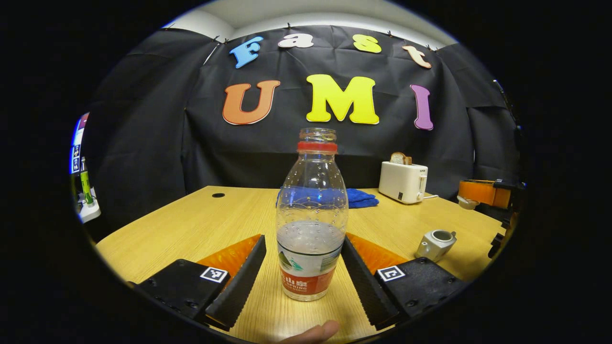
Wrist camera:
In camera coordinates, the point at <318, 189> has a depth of 99 mm.
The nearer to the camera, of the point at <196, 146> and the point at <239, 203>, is the point at <239, 203>.
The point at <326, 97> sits 585 mm from the camera.
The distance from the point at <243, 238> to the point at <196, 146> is 628 mm.
